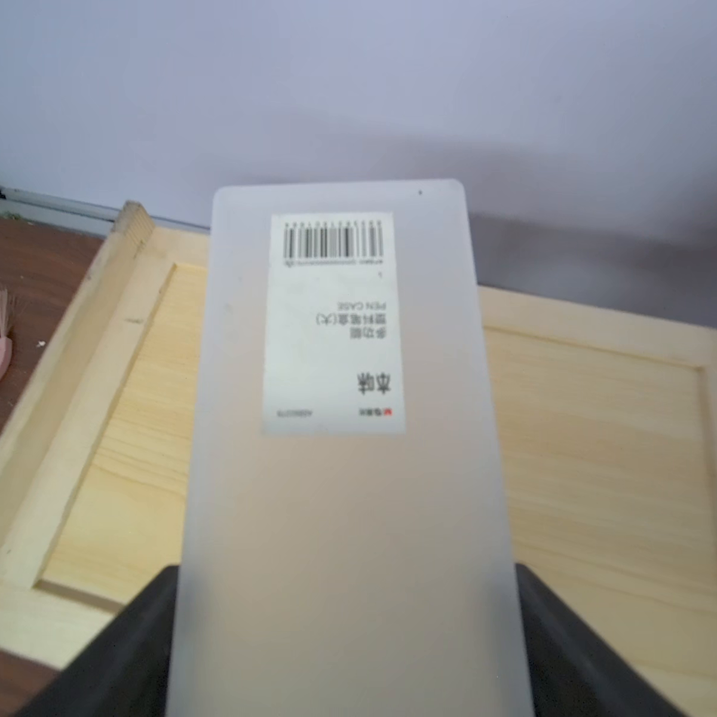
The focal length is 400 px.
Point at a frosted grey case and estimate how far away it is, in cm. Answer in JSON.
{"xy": [347, 586], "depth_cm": 7.6}
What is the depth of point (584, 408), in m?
0.171
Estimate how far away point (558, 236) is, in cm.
34.7
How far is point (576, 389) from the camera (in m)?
0.175
